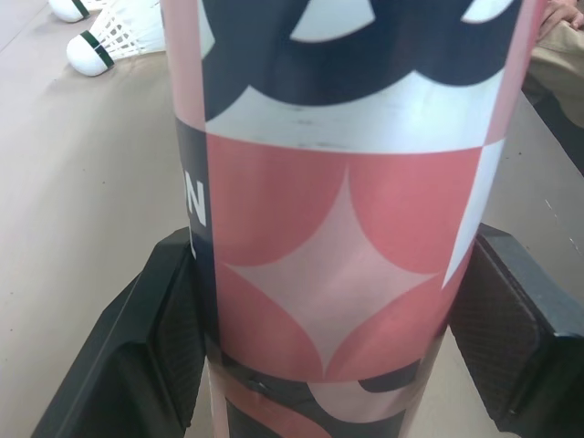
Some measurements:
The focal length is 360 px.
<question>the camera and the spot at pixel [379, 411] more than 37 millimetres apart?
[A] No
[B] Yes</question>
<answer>B</answer>
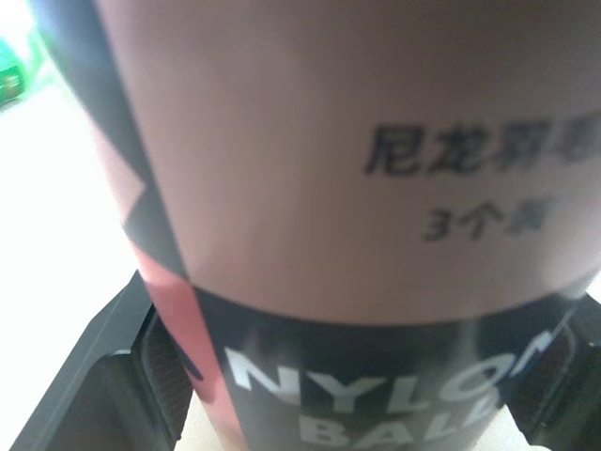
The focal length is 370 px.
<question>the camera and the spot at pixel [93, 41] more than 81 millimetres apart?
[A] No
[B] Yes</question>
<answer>A</answer>
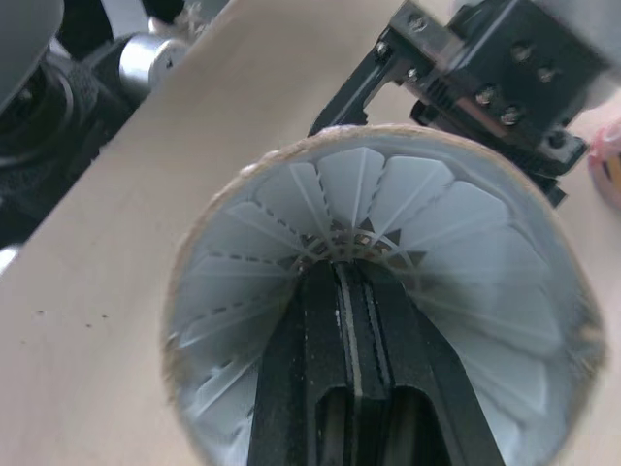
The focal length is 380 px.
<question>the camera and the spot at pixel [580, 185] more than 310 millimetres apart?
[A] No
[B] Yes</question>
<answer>A</answer>
